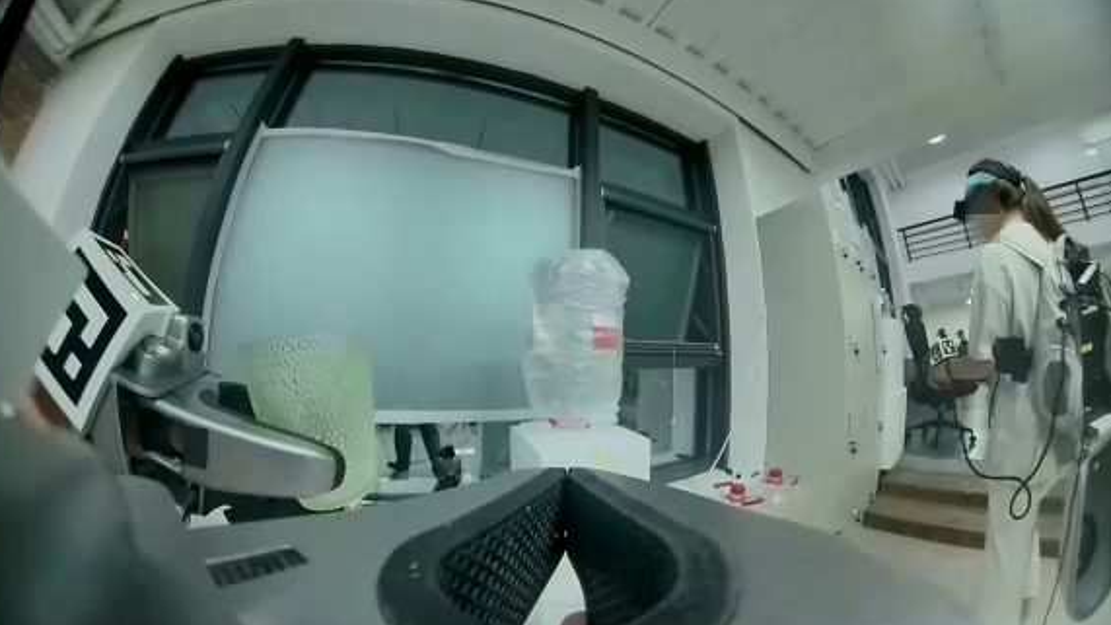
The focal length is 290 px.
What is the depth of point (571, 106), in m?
1.562
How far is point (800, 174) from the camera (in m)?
1.921
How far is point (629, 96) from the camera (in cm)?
151.1
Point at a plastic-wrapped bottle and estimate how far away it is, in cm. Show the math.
Pixel: (574, 357)
Edge pixels: (569, 423), (580, 250)
Span in pixels = sqrt((580 - 569)^2 + (423 - 250)^2) = 173 px
Real span: about 43.7 cm
Distance = focal length * real span / span in pixels = 290 * 43.7 / 173 = 73.3 cm
